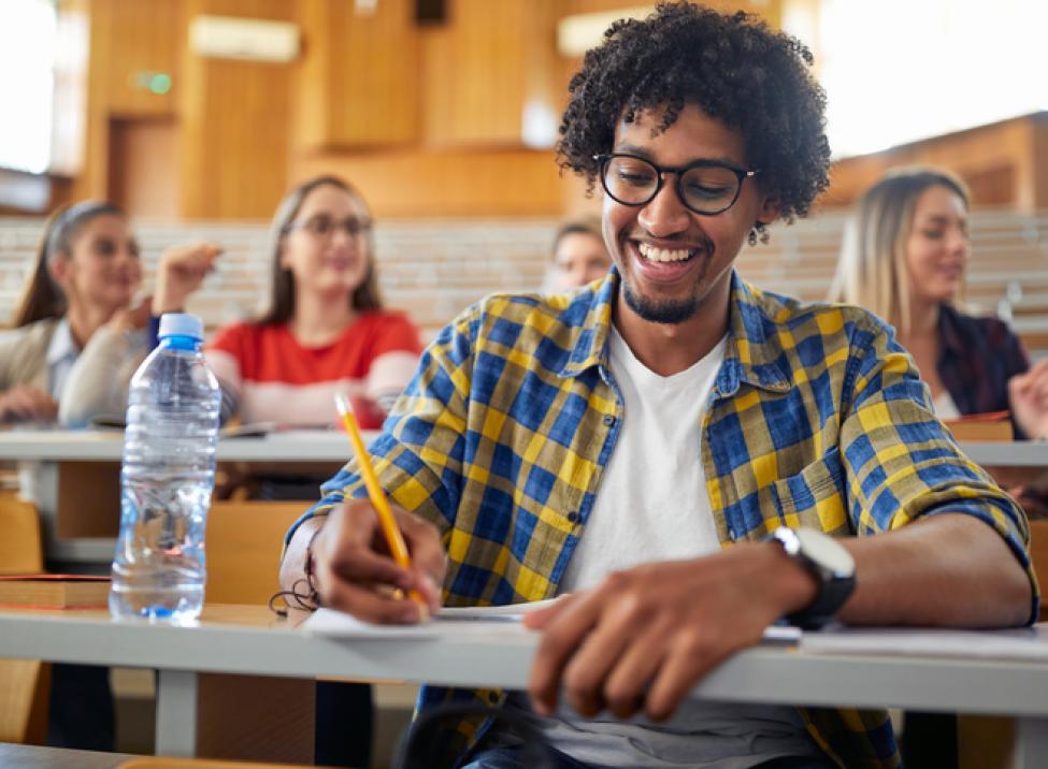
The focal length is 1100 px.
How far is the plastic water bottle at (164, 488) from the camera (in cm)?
100.9
